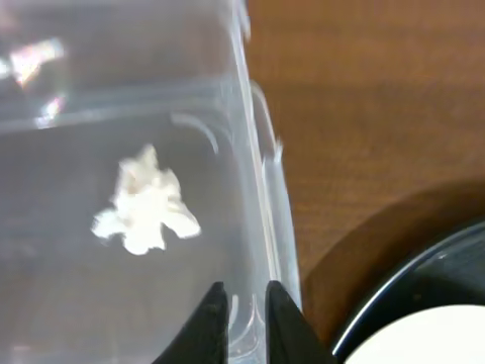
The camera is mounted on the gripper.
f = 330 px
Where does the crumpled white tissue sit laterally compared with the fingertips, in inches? 2.7 in left
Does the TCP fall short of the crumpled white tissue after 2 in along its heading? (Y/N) Y
